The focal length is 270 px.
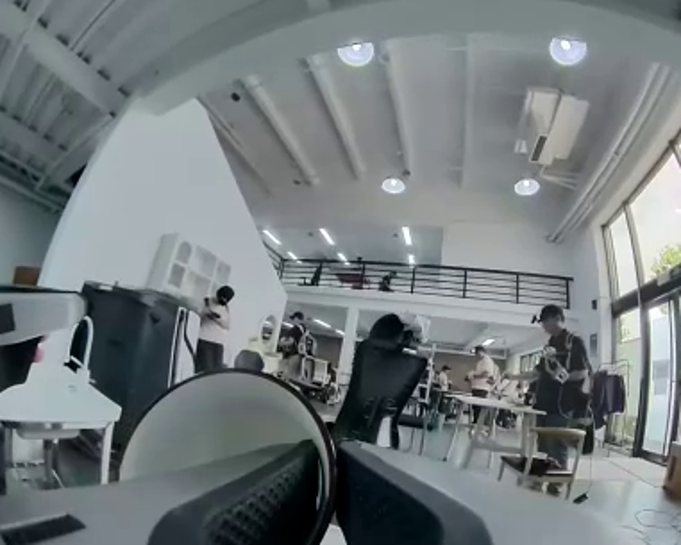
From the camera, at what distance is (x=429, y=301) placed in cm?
607.3

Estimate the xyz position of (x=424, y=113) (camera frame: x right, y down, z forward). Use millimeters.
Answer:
(1761, -3386, 5271)

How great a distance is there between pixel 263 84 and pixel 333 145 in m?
2.219

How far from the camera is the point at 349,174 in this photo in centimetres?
752.0

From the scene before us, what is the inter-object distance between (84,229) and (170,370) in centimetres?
111.3

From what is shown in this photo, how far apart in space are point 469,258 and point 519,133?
3052 mm

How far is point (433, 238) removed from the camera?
23.919 feet

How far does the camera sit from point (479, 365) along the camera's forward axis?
4462 millimetres

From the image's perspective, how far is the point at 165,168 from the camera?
8.405 ft

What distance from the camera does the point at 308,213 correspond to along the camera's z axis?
303.53 inches

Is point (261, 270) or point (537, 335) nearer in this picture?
point (261, 270)

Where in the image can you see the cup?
[202,424]

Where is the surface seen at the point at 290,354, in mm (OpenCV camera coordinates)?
(-831, 1356, 4264)

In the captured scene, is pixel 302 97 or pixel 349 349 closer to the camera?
pixel 302 97

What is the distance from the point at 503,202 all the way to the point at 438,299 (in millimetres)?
3202

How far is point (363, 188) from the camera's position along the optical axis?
7.612 metres

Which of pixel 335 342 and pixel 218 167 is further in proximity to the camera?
pixel 335 342

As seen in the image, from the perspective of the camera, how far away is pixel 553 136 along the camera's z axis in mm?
3959
